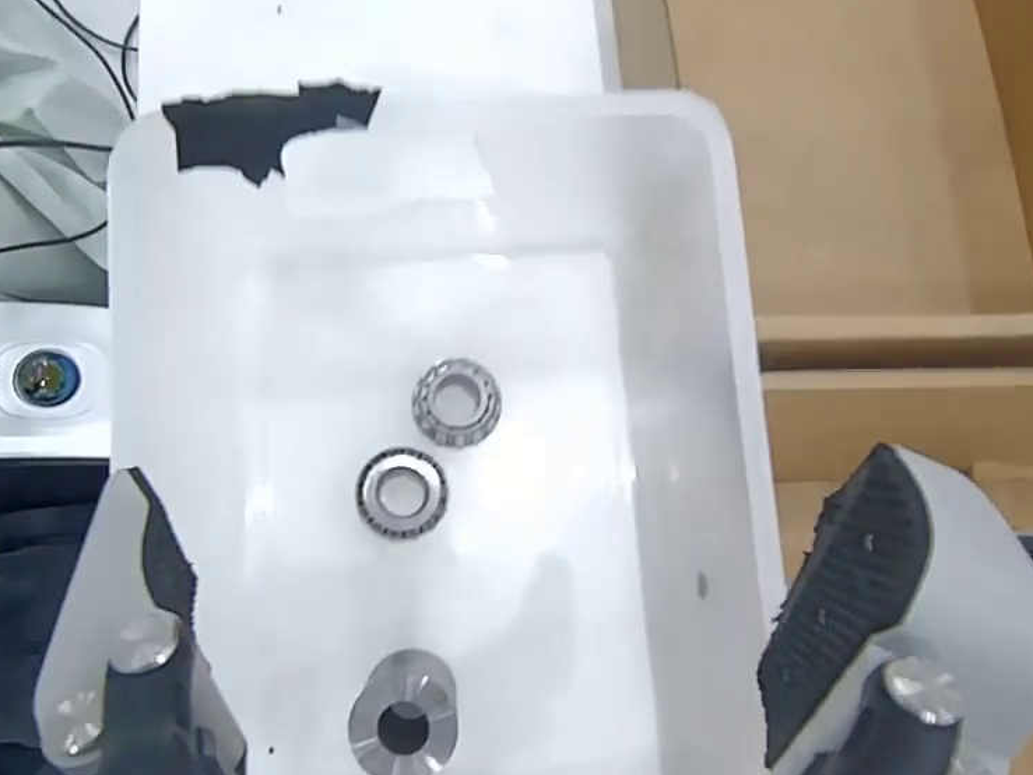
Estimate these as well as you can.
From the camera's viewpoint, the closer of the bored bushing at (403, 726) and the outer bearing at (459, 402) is the bored bushing.
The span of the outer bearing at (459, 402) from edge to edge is 3.7 cm.
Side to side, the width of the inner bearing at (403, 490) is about 3.6 cm.
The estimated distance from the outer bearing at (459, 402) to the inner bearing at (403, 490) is 4.5 cm.
